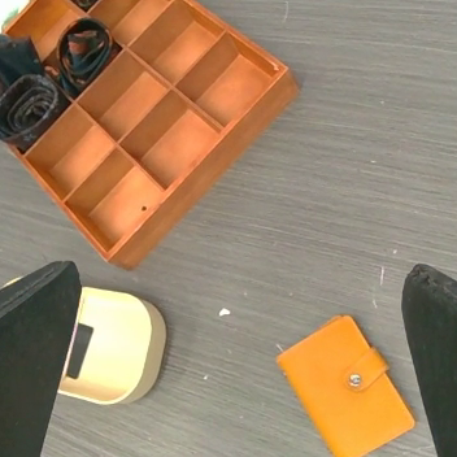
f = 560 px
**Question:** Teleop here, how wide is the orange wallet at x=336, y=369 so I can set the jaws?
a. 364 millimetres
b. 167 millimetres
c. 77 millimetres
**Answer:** c. 77 millimetres

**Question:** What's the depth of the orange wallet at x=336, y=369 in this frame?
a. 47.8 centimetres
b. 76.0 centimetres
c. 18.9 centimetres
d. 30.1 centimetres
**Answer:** a. 47.8 centimetres

